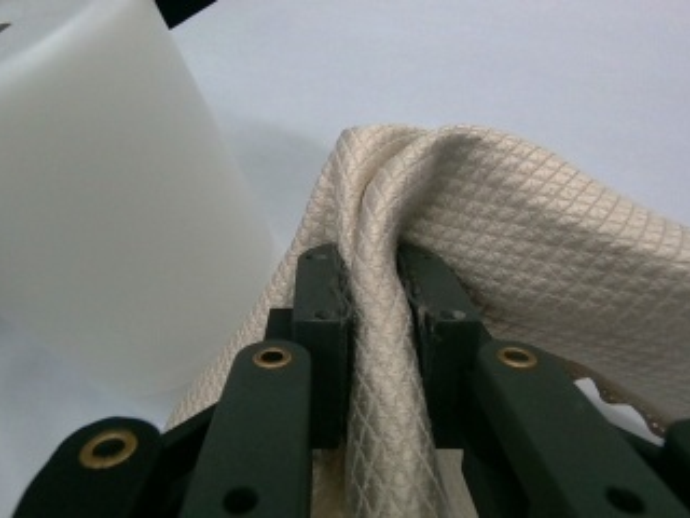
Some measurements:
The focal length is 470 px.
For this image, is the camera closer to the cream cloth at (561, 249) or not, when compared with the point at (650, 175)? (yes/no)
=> Yes
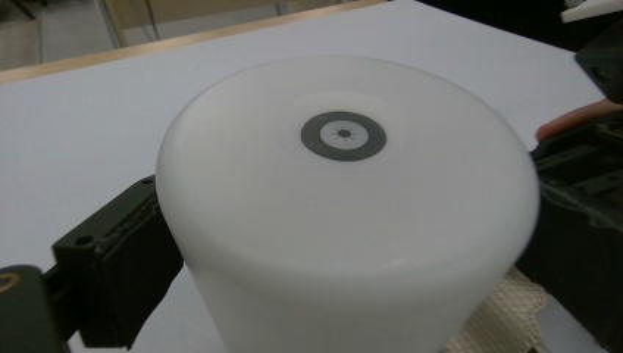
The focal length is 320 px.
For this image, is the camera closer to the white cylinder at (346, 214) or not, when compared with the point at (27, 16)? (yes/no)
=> Yes
